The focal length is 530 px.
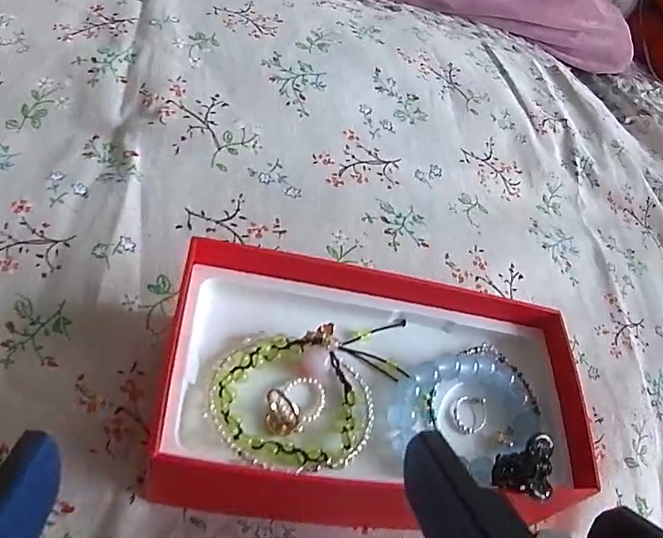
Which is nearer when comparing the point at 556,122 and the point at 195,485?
the point at 195,485

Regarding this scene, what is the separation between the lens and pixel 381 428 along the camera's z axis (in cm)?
19.7

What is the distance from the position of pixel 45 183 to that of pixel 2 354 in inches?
4.23

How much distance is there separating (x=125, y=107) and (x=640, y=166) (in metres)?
0.47

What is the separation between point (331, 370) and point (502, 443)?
3.33 inches

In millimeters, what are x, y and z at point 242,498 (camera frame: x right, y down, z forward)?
(-29, 80, 170)

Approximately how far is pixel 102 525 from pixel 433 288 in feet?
0.55

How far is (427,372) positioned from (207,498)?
0.10m

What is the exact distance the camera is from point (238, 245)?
0.685 ft

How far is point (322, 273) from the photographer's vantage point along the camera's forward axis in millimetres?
221

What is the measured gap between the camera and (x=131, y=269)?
244 mm

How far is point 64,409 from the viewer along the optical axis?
189mm

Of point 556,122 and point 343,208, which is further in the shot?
point 556,122

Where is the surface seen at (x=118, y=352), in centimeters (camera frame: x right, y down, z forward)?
(-9.3, 3.7, 21.7)

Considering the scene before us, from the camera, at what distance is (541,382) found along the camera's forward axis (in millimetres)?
237

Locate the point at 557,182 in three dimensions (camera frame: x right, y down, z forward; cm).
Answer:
(18.8, -7.1, 40.3)

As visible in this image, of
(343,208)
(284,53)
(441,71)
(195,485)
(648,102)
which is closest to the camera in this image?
(195,485)

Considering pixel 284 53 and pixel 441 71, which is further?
pixel 441 71

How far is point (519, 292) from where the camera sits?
0.32 m

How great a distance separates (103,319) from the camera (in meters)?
0.22

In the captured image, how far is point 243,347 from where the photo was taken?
19.9 cm

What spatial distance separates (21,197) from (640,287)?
16.90 inches

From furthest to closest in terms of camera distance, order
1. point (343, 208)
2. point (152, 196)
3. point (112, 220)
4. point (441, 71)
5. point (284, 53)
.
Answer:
point (441, 71) → point (284, 53) → point (343, 208) → point (152, 196) → point (112, 220)
